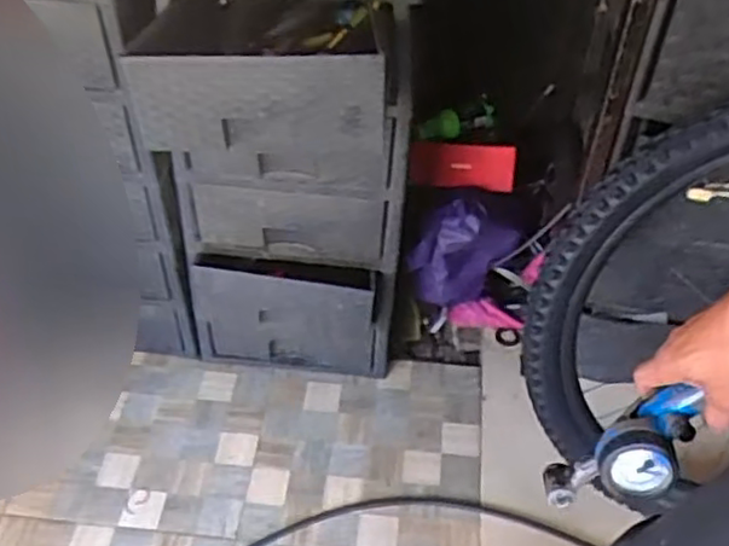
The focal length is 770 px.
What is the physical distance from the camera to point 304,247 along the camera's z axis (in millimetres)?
1279

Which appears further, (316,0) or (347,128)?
(316,0)

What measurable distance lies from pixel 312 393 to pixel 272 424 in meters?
0.099

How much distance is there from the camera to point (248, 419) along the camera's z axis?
55.84 inches

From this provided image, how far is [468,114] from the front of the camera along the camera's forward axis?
146.9cm

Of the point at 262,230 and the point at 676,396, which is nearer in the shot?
the point at 676,396

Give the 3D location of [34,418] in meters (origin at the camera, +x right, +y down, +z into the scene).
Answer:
(-0.707, 0.312, 1.651)

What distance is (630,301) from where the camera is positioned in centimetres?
127.8

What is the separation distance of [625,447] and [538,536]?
2.238ft

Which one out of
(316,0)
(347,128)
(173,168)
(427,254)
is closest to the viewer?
(347,128)

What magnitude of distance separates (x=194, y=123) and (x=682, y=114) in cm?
63.4

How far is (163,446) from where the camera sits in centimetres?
138.1

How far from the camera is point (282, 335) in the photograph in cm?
142.7

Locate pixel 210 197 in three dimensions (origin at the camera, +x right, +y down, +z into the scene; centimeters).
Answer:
(-24.3, -11.9, 122.9)

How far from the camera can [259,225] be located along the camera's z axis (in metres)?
1.258

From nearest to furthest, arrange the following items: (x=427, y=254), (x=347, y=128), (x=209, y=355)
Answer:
(x=347, y=128) < (x=427, y=254) < (x=209, y=355)

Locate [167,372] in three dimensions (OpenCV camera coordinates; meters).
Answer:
(-0.380, 0.193, 1.490)

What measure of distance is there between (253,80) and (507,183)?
0.660m

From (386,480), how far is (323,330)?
283 millimetres

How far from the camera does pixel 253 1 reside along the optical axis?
1.032m

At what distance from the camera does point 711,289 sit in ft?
4.110

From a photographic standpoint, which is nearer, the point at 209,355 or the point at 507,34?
the point at 507,34

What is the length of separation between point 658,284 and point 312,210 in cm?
56.7
